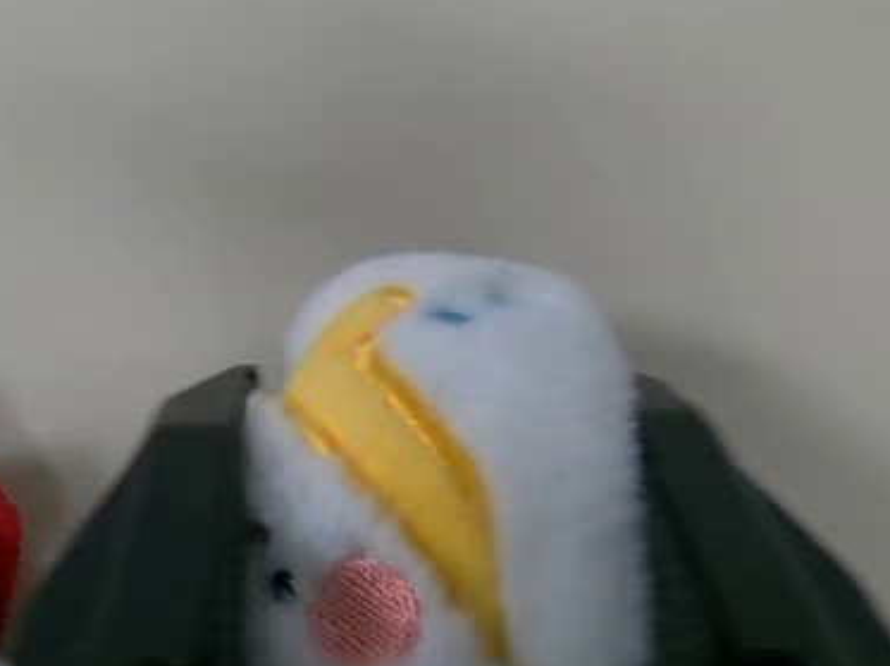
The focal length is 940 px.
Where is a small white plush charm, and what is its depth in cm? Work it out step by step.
Location: (447, 624)
Opposite edges: (253, 569), (642, 564)
Size in pixels = √((642 - 253)² + (569 - 564)²) = 389 px
True size ≈ 3.0 cm
Depth = focal length · true size / size in pixels = 940 · 3.0 / 389 = 7.2 cm
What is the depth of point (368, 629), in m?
0.070
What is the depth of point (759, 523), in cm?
6.7
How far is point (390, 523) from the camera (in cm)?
7.1
